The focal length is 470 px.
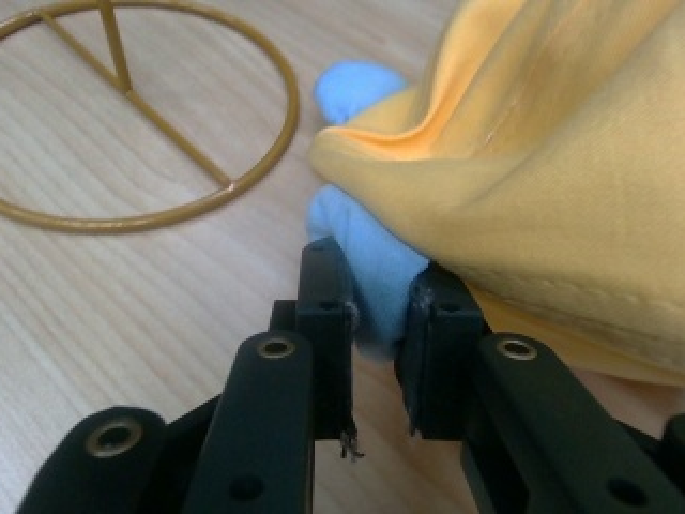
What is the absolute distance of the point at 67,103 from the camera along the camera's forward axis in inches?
8.15

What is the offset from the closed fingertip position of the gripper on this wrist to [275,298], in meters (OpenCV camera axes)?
(-0.029, 0.009, 0.058)

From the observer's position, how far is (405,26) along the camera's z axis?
28.2 centimetres

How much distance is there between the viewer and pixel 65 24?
236 millimetres

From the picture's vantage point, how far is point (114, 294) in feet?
0.53

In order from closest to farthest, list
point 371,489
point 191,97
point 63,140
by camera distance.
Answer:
point 371,489, point 63,140, point 191,97

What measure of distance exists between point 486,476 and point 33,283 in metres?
0.16

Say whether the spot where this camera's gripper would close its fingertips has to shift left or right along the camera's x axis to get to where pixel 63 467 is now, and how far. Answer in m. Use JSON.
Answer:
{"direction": "left", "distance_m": 0.035}

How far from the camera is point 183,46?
240mm

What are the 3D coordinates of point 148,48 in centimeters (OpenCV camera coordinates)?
(-10.0, -10.8, 23.5)

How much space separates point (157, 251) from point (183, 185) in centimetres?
3.4

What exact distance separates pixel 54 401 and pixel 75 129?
121 mm

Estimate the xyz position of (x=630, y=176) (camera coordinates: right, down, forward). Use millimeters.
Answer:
(43, -12, 70)

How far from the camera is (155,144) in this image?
7.93 inches

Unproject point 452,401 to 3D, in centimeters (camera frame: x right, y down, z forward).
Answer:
(1.9, 2.5, 8.2)

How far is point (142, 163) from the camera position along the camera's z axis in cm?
19.5

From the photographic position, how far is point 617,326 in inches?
3.06

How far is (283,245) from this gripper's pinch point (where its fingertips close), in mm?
77

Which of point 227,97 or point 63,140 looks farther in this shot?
point 227,97

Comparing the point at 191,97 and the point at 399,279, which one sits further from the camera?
the point at 191,97

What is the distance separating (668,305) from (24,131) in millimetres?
232

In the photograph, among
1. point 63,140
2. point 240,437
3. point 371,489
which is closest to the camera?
point 240,437

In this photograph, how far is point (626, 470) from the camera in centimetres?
5.0

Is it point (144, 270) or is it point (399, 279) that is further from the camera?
point (144, 270)

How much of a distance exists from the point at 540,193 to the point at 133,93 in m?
0.20

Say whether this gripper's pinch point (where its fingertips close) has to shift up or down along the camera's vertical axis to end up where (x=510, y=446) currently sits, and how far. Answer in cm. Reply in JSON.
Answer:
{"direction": "down", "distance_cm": 1.8}

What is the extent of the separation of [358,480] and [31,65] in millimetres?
236
